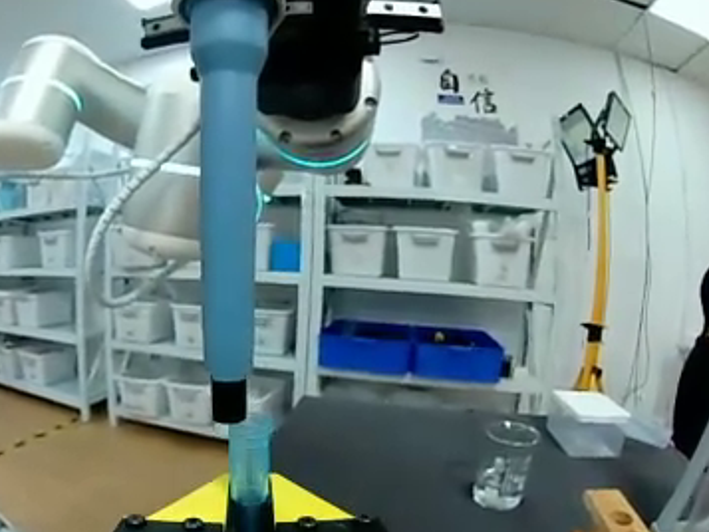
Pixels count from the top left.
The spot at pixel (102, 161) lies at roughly 2.18 m from the camera.
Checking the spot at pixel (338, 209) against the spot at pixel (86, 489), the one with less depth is the spot at pixel (86, 489).
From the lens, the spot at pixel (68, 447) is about 1.66 m away.
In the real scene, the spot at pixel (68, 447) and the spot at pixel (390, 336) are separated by 1.83 m, point to point.
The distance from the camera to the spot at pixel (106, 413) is 2.19 m.
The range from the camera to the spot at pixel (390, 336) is 2.18 m.
